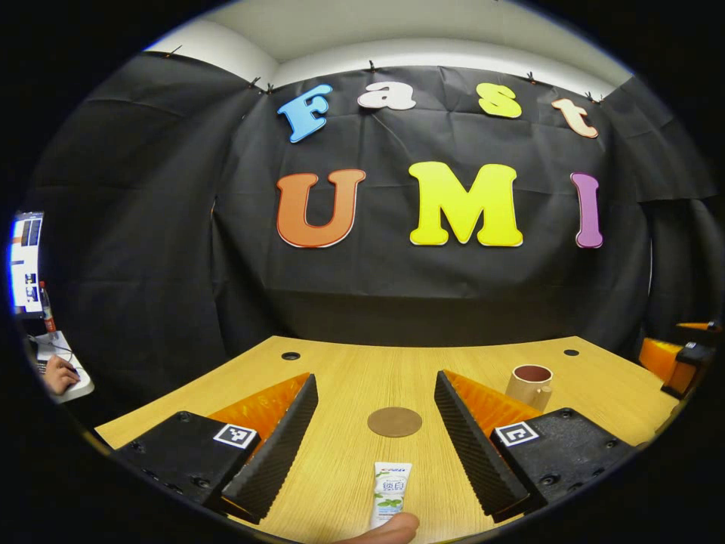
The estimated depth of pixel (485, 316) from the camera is 23.7 in.
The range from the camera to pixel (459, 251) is 24.0 in.
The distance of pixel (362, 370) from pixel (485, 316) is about 14.8 in.
